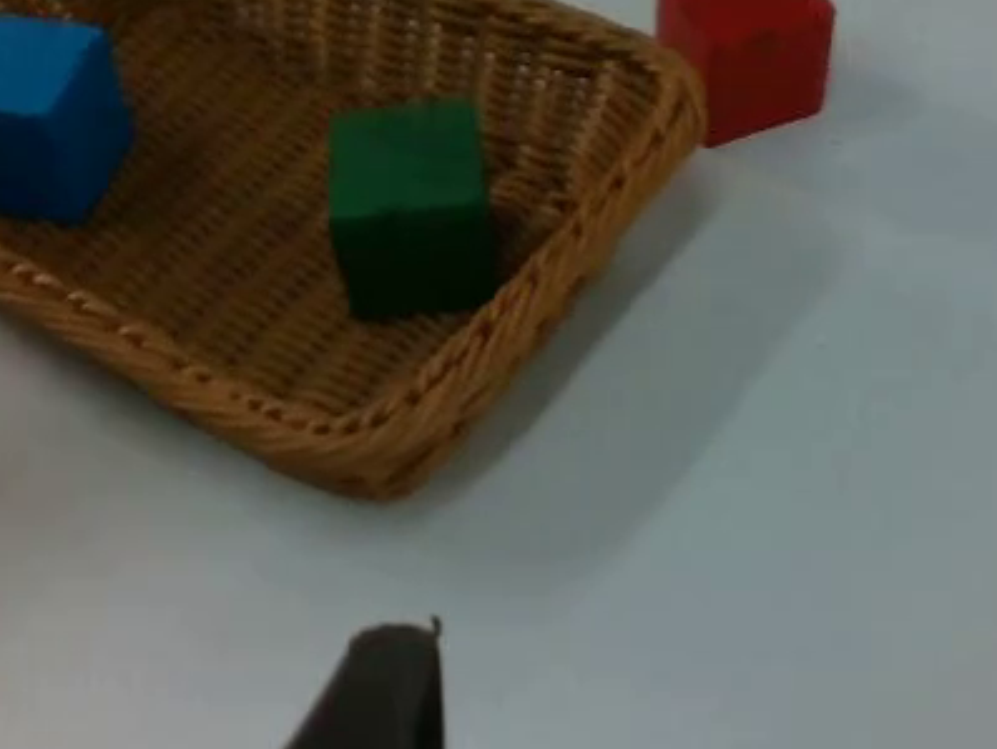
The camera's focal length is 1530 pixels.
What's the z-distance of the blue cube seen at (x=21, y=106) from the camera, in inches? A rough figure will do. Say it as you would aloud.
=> Twenty inches.
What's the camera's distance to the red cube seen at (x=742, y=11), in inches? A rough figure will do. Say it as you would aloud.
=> Twenty-one inches.
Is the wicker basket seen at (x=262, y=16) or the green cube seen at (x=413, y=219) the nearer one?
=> The green cube.
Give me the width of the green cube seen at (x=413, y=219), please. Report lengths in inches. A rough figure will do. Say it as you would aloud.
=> Two inches.
